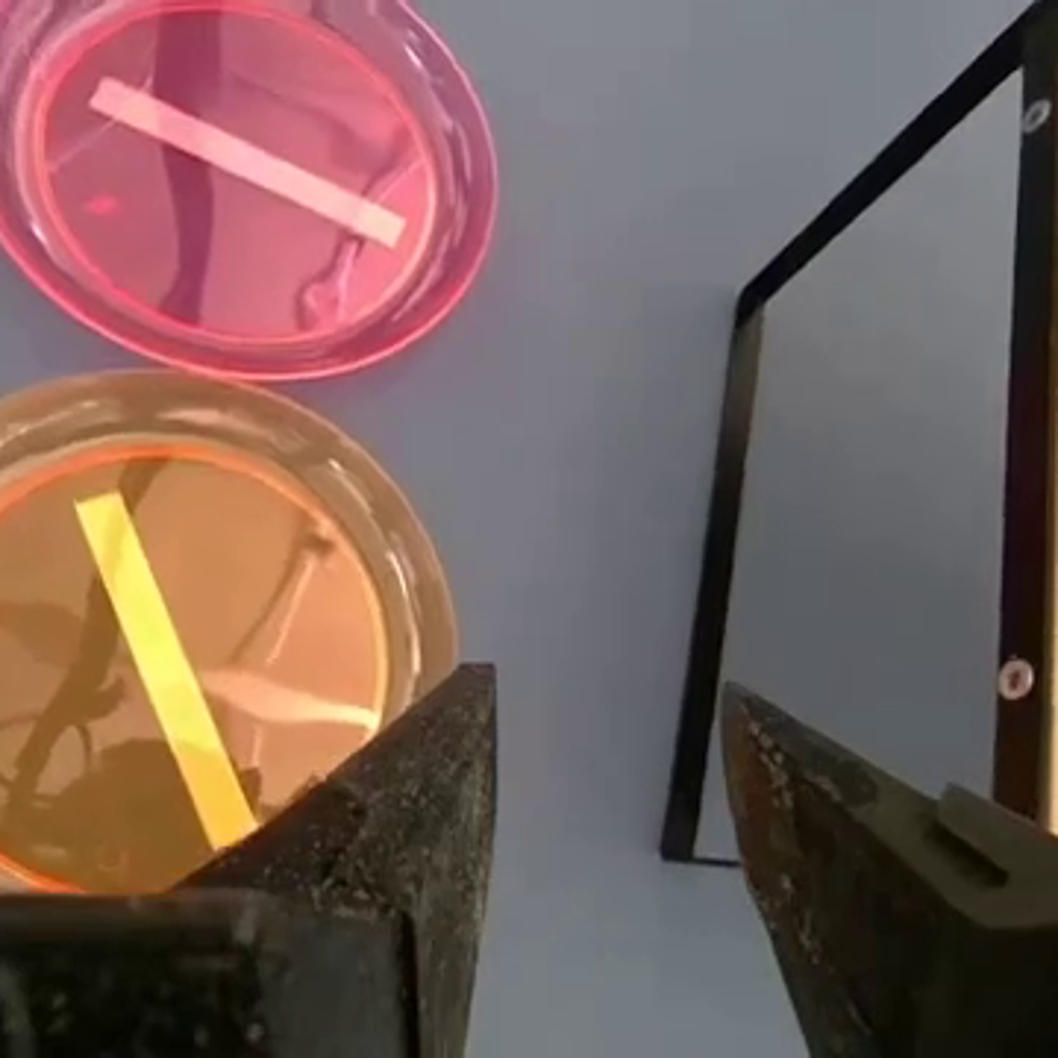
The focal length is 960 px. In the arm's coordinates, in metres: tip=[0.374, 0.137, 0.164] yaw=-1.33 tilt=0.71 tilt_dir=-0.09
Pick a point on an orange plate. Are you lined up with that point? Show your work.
Orange plate: at (127, 636)
Spot straight below the gripper: (379, 779)
Error right in the image ≈ -0.068 m
Error up in the image ≈ 0.034 m
Image right, in the arm's axes = (cos(yaw), sin(yaw)) = (cos(-1.33), sin(-1.33)) = (0.238, -0.971)
Image up, in the arm's axes = (-sin(yaw), cos(yaw)) = (0.971, 0.238)
Move = error right × image right + error up × image up = -0.068 × (0.238, -0.971) + 0.034 × (0.971, 0.238) = (0.017, 0.074) m
Target = tip + move = (0.374, 0.137) + (0.017, 0.074) = (0.391, 0.211) m
Length of the move = √(0.017² + 0.074²) = 0.076 m
Lined up (within 0.02 m)? 0.076 ≥ 0.02, so no
